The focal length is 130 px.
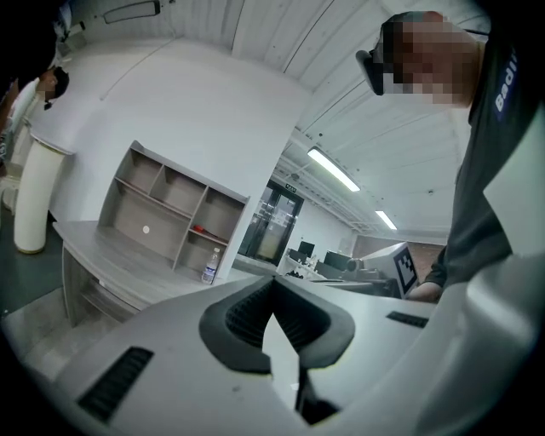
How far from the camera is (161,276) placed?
1.598 ft

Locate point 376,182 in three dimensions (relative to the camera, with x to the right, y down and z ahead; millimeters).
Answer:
(2116, -685, 2152)

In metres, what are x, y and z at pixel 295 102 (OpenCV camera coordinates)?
(0.230, -1.130, 1.019)

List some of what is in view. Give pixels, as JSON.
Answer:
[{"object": "white cylinder", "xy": [34, 201]}, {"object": "water bottle", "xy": [209, 269]}]

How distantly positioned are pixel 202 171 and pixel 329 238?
4.364 meters

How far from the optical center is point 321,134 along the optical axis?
5.857 ft

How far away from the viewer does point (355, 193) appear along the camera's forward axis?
2.779 metres

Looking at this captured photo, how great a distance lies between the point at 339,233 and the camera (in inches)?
172.25

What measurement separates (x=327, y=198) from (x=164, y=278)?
3964mm

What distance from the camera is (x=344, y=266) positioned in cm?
205.1

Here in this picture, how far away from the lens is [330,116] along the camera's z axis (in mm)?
1398

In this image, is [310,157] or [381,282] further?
[310,157]

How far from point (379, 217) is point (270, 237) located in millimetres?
3374

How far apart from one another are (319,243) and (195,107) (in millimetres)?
4403

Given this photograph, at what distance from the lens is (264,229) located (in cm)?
371.9

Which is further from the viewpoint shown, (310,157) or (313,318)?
(310,157)

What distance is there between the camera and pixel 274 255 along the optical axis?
12.605ft

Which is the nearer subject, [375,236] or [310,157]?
[310,157]
